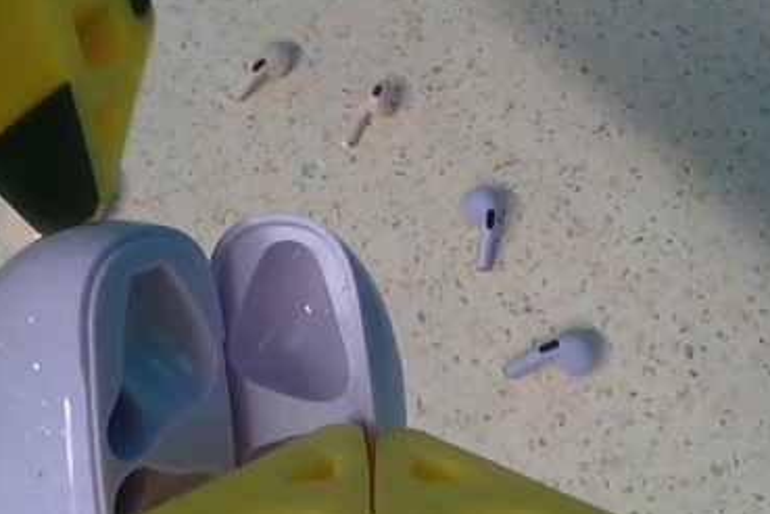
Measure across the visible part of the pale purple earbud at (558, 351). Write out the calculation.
Real size ≈ 2.7 cm
Edge pixels: (519, 353), (597, 351)
Size in the image = √((597 − 519)² + (353 − 351)²) = 78 px
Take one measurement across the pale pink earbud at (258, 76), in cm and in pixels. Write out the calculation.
Real size ≈ 3.6 cm
Edge pixels: (237, 98), (291, 44)
Size in the image = √((291 − 237)² + (98 − 44)²) = 76 px
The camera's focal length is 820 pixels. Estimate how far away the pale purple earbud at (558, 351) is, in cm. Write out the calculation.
Distance from the camera = focal length × real size ÷ size in the image = 820 × 2.7 ÷ 78 = 28.4 cm
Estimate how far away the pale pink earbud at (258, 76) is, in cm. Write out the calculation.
Distance from the camera = focal length × real size ÷ size in the image = 820 × 3.6 ÷ 76 = 38.8 cm
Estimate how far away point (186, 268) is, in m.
0.092
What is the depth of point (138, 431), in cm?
8.5
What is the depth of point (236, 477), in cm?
7.8
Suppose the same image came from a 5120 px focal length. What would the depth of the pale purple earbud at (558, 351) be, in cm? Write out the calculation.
Distance from the camera = focal length × real size ÷ size in the image = 5120 × 2.7 ÷ 78 = 177.2 cm
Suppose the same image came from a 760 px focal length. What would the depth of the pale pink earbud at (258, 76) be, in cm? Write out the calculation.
Distance from the camera = focal length × real size ÷ size in the image = 760 × 3.6 ÷ 76 = 36.0 cm
